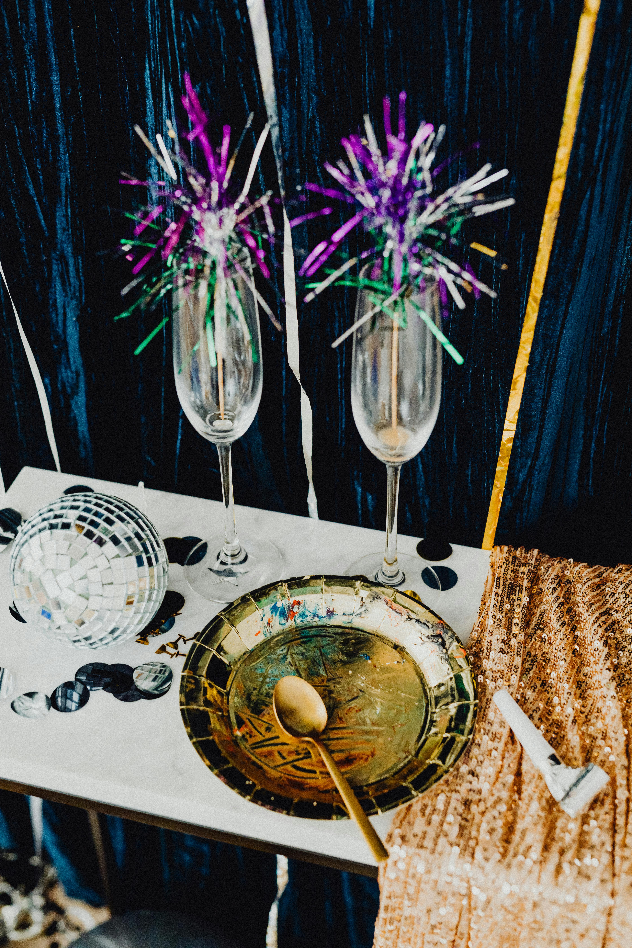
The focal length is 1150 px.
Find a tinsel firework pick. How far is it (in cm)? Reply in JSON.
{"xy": [198, 221], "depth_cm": 69.2}
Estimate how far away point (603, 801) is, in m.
0.654
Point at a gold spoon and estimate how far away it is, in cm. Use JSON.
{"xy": [308, 726], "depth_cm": 68.9}
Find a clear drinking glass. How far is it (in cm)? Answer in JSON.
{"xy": [222, 412], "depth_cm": 73.2}
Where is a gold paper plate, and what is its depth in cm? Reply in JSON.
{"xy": [353, 679], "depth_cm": 72.4}
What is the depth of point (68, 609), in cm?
70.3
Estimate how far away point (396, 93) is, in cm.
70.6
